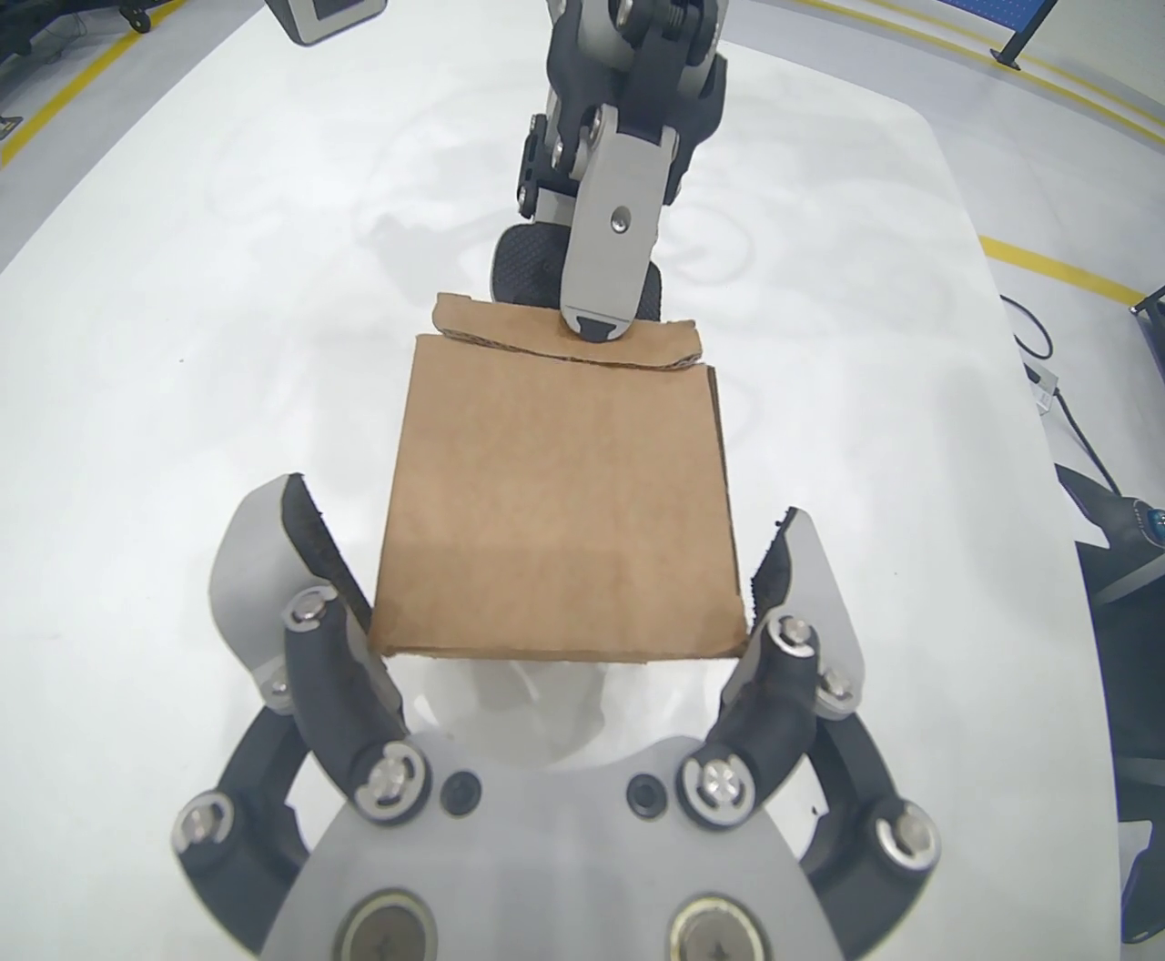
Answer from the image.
Determine the physical width of the carton.
Options: 0.037 meters | 0.169 meters | 0.079 meters
0.079 meters

What's the camera's distance to the carton?
Options: 0.097 meters | 0.158 meters
0.097 meters

